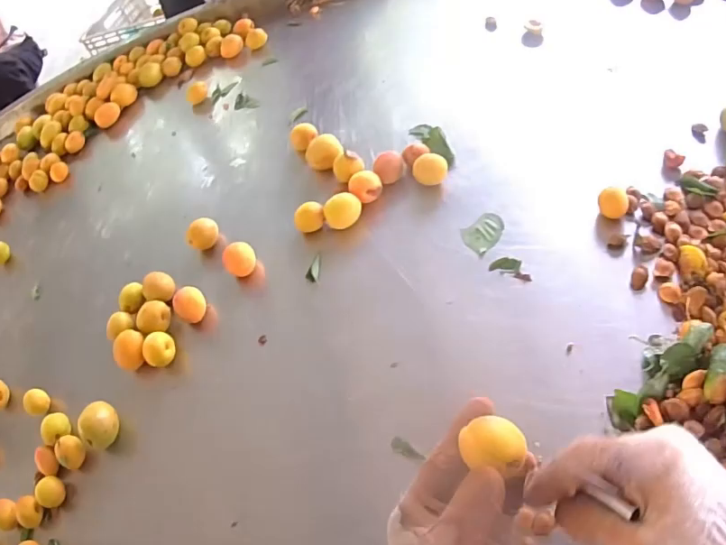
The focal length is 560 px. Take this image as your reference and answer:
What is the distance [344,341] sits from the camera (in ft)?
1.85

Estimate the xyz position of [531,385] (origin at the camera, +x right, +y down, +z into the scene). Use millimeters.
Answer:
(152, 102, 479)

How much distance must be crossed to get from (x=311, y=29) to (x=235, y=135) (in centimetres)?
27.0

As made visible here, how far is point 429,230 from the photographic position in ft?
1.98

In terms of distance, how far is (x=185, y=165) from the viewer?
768 millimetres

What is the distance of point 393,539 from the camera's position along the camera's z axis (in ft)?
0.91

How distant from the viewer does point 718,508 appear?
0.653 feet

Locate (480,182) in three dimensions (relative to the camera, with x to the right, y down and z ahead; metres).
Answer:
(0.130, -0.104, 0.616)

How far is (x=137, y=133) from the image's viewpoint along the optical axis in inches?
33.69

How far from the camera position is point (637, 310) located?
49.0 cm

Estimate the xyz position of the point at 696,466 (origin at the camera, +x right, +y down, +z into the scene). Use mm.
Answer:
(156, 90, 216)

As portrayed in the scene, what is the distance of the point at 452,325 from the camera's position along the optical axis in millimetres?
536

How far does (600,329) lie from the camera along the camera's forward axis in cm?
48.8
